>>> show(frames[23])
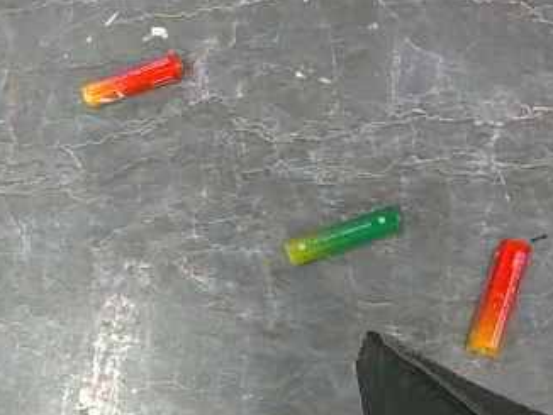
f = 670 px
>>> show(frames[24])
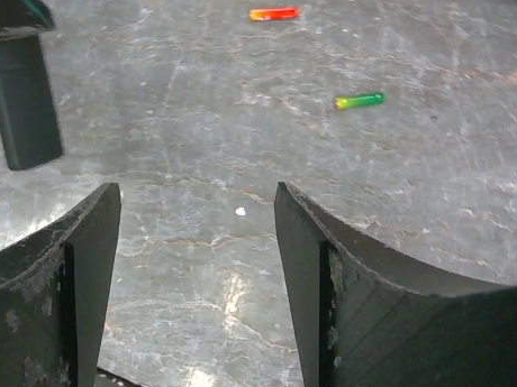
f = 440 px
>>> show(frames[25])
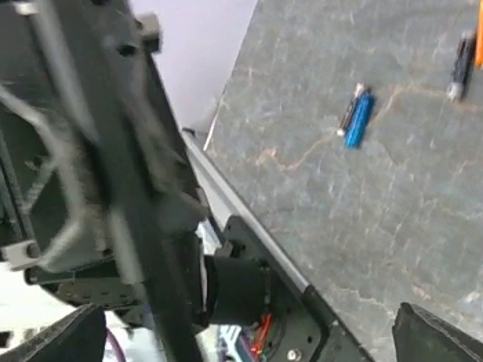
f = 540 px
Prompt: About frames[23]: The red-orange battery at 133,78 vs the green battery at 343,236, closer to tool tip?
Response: The green battery is the closer one.

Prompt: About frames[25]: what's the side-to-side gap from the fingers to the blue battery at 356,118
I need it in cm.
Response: Maybe 8.5 cm right.

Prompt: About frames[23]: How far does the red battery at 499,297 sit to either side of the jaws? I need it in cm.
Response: Roughly 11.8 cm right.

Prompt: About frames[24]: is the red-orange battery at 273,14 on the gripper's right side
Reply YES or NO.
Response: YES

